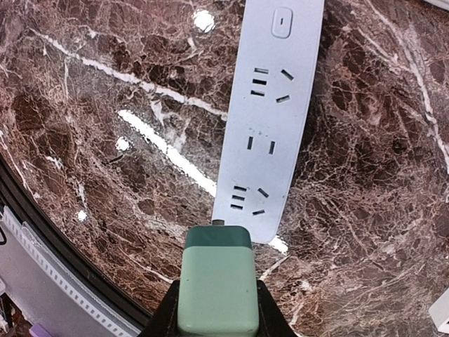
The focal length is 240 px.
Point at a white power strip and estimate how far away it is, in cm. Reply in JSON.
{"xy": [281, 29], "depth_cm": 11.2}
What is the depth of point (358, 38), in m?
0.124
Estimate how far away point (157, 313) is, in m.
0.067
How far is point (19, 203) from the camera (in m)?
0.262
